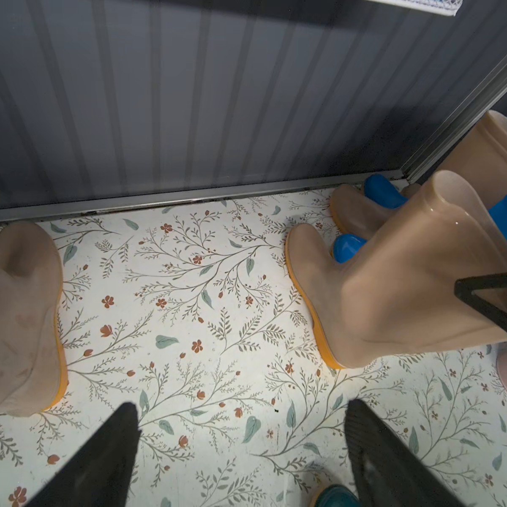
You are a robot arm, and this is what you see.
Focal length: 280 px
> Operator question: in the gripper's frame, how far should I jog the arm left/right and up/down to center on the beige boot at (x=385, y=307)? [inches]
You'd move 6.8 in right and 4.7 in down.
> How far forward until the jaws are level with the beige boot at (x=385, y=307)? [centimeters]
About 21.3 cm, forward only.
